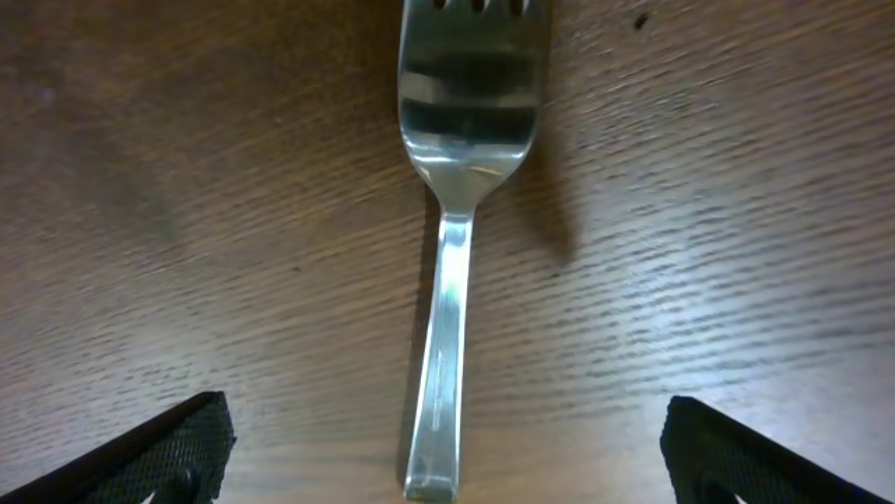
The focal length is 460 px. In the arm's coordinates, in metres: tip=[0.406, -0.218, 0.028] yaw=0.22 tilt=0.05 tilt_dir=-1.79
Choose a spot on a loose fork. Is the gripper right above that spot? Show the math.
Loose fork: at (462, 114)
Spot straight below the gripper: (445, 343)
Offset right in the picture ≈ 0.003 m
Offset up in the picture ≈ 0.059 m
Picture right, in the arm's axes = (cos(yaw), sin(yaw)) = (cos(0.22), sin(0.22)) = (0.976, 0.218)
Picture up, in the arm's axes = (-sin(yaw), cos(yaw)) = (-0.218, 0.976)
Move = offset right × picture right + offset up × picture up = 0.003 × (0.976, 0.218) + 0.059 × (-0.218, 0.976) = (-0.010, 0.058) m
Goal = tip + move = (0.406, -0.218) + (-0.010, 0.058) = (0.396, -0.160) m
Distance to move = √((-0.010)² + 0.058²) = 0.059 m
Lined up (within 0.02 m)? 0.059 ≥ 0.02, so no
